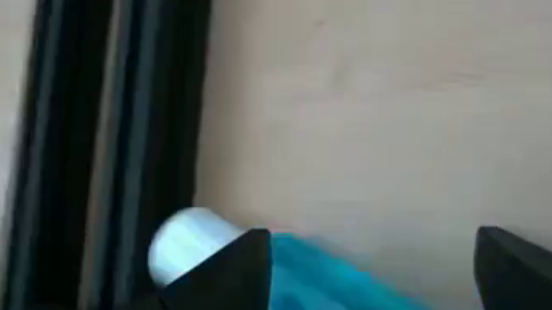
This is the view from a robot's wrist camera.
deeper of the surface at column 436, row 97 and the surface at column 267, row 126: The surface at column 267, row 126.
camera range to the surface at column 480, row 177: 0.122 m.
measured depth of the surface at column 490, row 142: 0.122 m.
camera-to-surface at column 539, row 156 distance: 0.114 m.
